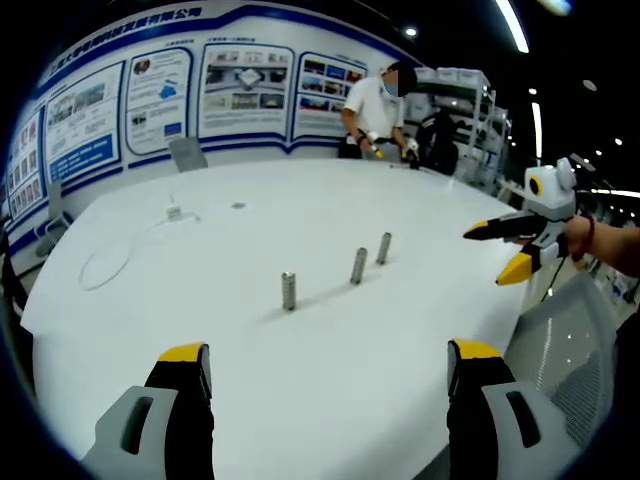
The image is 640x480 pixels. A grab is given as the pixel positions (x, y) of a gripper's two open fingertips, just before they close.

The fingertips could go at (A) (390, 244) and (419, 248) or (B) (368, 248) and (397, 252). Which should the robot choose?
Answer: B

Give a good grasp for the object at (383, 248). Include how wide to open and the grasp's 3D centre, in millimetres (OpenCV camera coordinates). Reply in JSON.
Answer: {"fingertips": [[366, 248], [399, 252]], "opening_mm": 59, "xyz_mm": [95, 9, 343]}

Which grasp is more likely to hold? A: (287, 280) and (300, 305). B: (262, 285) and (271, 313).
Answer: A

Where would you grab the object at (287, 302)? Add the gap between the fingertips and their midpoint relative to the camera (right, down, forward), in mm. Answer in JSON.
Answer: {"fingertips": [[264, 288], [312, 301]], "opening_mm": 61, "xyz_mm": [-44, 58, 240]}

